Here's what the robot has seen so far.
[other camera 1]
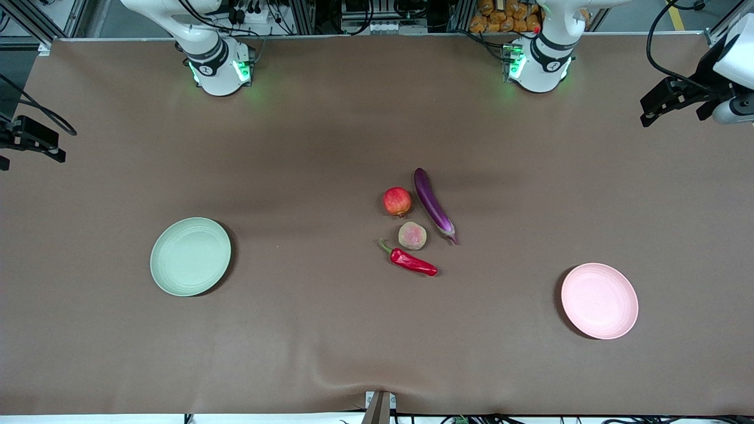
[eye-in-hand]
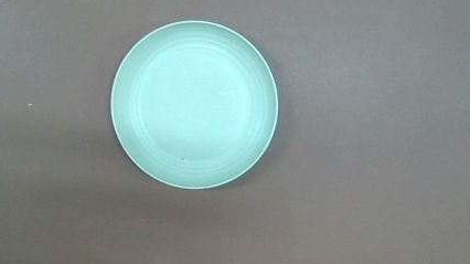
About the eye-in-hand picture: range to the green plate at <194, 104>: 23 inches.
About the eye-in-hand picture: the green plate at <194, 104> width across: 9 inches.
